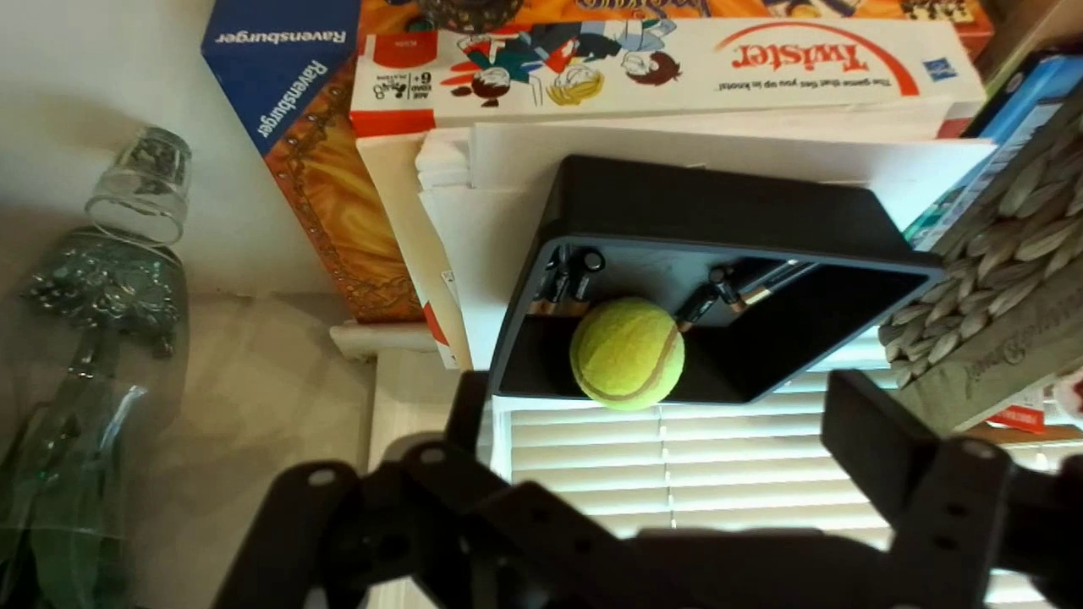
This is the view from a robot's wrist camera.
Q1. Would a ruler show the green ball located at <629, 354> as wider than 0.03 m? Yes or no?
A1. yes

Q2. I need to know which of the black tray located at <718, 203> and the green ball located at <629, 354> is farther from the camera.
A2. the green ball

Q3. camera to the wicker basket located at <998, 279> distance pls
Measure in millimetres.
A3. 376 mm

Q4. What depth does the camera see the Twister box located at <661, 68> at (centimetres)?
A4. 26.3 cm

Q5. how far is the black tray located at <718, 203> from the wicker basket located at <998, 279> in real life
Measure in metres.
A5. 0.243 m

